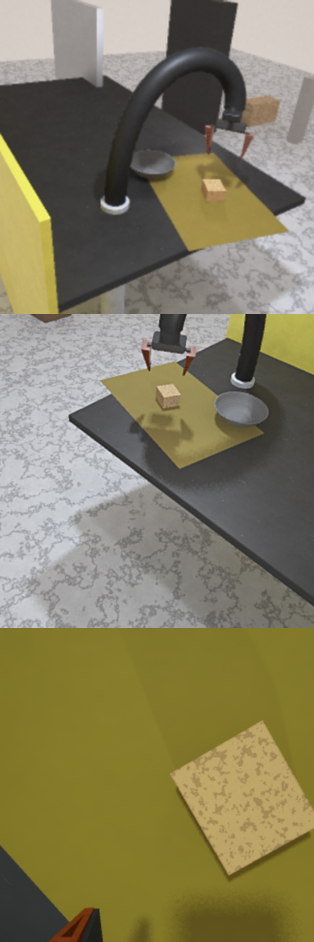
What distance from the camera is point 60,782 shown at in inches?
12.05

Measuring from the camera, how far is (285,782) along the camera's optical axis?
243 millimetres

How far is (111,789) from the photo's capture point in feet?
0.991

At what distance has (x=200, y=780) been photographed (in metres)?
0.249

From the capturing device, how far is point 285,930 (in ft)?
0.964

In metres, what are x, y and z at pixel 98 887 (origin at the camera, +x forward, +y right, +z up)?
(0.308, -0.041, -0.072)

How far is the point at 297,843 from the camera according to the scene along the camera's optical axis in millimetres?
289

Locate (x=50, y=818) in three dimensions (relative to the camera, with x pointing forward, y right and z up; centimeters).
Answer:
(30.9, -7.4, -2.4)

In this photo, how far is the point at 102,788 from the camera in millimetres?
303

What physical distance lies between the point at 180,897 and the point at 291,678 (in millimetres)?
168

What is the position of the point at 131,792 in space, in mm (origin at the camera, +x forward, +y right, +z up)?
(300, -18, -5)

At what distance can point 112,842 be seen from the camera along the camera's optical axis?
30.5 cm

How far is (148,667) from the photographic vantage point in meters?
0.293
